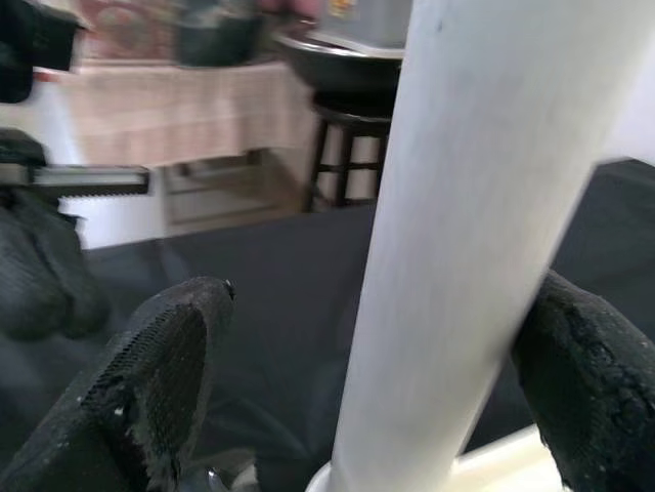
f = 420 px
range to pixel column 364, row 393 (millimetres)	87
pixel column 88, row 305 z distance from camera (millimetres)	122
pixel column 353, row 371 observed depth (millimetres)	88
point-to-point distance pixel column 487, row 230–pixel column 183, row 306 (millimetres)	54
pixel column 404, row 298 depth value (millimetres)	71
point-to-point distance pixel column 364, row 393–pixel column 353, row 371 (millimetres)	5
